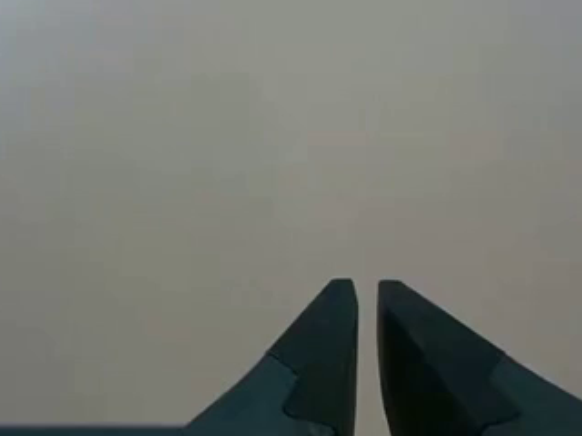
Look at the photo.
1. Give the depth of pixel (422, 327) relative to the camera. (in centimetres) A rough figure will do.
Its depth is about 8 centimetres.
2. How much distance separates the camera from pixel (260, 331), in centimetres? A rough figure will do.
22 centimetres or so.
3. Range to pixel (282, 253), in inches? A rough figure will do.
It's 9 inches away.
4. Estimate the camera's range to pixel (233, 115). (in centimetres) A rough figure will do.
Depth: 29 centimetres.
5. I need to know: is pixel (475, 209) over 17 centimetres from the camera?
Yep.
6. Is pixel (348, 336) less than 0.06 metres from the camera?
Nope.
